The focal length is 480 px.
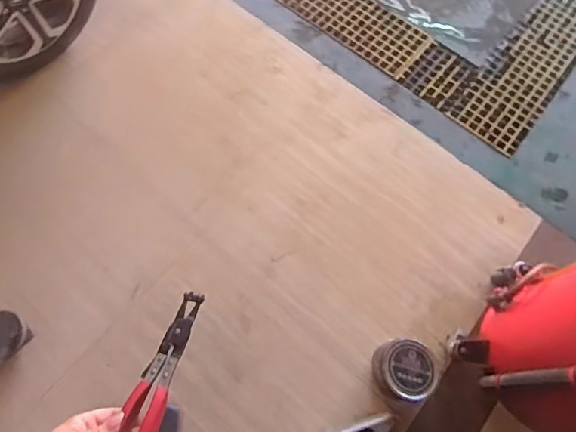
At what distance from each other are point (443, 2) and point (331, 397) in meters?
1.489

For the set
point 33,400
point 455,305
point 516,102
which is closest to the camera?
point 33,400

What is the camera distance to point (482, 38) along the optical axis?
1.810m

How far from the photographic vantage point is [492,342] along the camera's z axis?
132.8 cm

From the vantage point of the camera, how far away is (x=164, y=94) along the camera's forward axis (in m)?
1.618

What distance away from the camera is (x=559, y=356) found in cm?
120.7

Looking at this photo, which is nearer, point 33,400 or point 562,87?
point 33,400

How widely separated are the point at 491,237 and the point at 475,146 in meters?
0.321

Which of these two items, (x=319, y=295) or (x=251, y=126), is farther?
(x=251, y=126)

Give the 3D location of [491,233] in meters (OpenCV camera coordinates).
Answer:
(0.621, 0.044, 1.560)

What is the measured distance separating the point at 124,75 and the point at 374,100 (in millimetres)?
892

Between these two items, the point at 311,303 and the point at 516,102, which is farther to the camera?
the point at 516,102

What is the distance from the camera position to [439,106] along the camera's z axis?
1718mm

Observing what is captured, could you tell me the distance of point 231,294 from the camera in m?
1.414

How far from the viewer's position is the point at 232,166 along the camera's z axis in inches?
62.27

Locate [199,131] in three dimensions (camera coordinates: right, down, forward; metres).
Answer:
(-0.304, -0.294, 1.605)

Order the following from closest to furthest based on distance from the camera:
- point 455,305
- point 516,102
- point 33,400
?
point 33,400 < point 455,305 < point 516,102

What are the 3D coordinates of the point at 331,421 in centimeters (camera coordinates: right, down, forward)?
(10.3, 50.9, 132.2)

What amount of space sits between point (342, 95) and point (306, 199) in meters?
0.425

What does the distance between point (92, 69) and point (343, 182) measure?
3.165ft

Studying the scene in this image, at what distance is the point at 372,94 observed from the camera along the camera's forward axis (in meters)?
1.740

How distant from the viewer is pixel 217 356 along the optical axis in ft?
4.397

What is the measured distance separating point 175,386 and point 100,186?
0.633 meters
